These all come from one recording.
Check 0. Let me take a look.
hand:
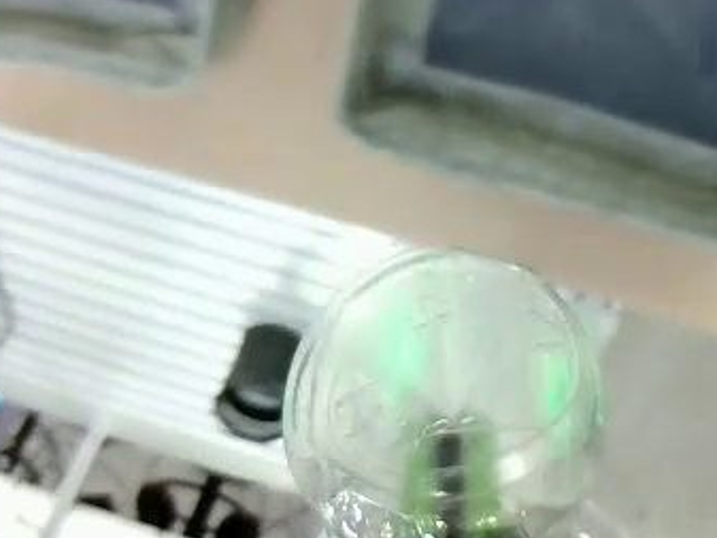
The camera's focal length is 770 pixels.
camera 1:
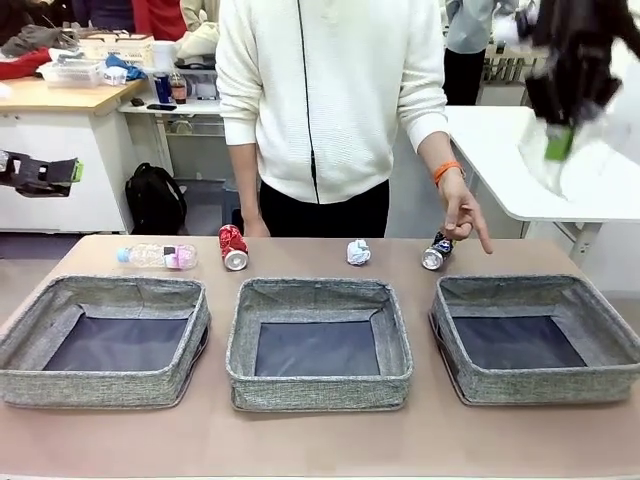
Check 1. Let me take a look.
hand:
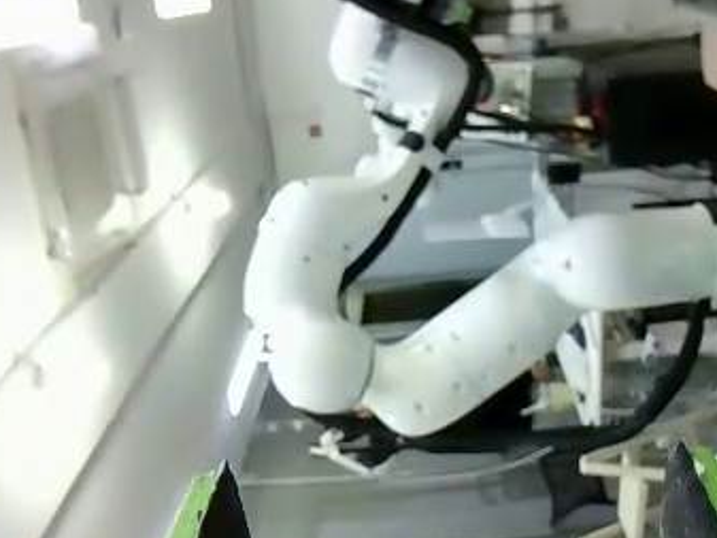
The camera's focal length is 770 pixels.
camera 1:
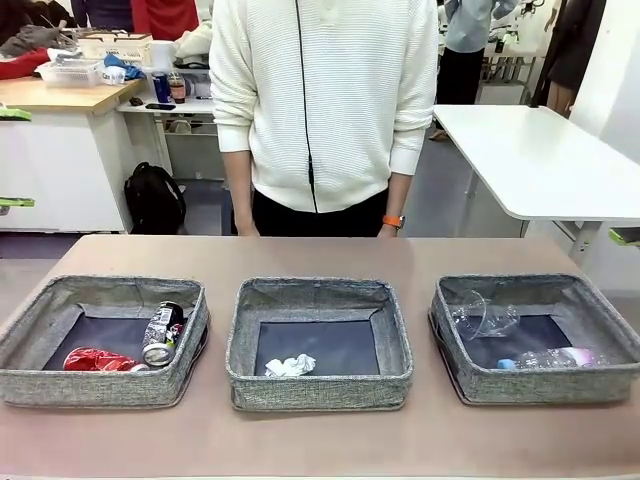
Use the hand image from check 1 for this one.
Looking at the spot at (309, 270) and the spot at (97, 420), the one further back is the spot at (97, 420).
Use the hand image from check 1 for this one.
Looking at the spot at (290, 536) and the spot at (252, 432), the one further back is the spot at (252, 432).
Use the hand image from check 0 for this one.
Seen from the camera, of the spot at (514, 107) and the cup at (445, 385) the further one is the spot at (514, 107).
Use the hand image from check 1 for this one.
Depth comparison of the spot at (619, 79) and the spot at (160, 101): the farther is the spot at (160, 101).
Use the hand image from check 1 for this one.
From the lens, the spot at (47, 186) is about 272.0 cm away.
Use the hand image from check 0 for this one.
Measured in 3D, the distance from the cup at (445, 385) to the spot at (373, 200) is 43.1 cm.
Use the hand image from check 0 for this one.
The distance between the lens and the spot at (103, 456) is 98.6 cm.
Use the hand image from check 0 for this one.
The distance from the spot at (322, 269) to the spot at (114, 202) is 22.2 cm.
